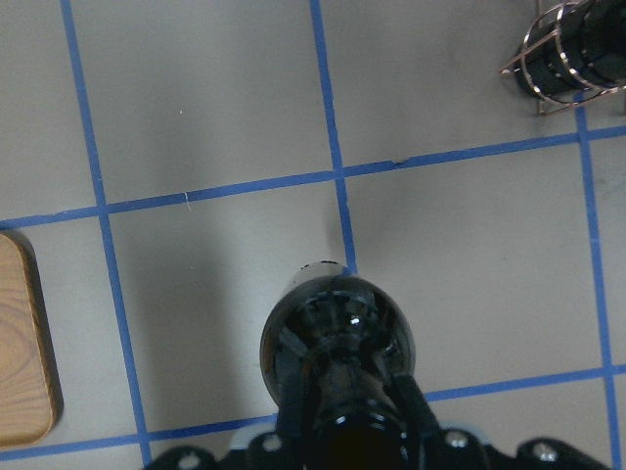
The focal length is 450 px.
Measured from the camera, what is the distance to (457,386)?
462 mm

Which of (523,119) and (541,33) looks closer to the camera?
(541,33)

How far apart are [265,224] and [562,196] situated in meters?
0.297

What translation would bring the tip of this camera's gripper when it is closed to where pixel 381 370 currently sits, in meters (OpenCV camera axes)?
(0.011, -0.011, 0.000)

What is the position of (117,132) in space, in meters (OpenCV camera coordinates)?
(-0.200, -0.099, 0.450)

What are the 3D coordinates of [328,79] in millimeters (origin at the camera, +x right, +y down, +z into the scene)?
(9, -149, 443)

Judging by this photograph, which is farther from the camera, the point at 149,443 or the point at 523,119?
the point at 149,443

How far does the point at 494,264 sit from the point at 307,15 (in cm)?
30.7

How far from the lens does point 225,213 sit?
1.488 ft

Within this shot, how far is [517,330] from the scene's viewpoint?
17.99 inches

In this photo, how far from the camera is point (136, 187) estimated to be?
1.487 ft

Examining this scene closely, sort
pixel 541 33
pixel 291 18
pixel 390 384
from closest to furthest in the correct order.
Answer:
pixel 390 384 < pixel 541 33 < pixel 291 18

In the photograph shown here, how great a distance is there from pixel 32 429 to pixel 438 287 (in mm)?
446

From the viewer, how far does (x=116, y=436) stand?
0.471 metres

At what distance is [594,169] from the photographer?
0.445 m

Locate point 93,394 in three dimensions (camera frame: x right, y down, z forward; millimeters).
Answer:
(-234, 168, 468)

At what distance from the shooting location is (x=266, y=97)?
44.5 centimetres

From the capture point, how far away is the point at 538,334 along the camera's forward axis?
0.457 metres

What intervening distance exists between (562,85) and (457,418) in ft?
1.083

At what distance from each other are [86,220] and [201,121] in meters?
0.153

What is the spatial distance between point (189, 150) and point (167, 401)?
0.852ft

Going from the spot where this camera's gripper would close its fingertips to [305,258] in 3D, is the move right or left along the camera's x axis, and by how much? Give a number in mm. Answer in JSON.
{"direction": "left", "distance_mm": 24}

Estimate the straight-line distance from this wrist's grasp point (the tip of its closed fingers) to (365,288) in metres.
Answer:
0.067

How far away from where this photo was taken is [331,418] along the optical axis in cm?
12.4

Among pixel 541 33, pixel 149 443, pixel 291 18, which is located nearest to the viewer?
pixel 541 33

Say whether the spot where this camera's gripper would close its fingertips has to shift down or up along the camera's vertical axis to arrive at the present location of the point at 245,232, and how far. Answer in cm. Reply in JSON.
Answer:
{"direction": "up", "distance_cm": 5.9}
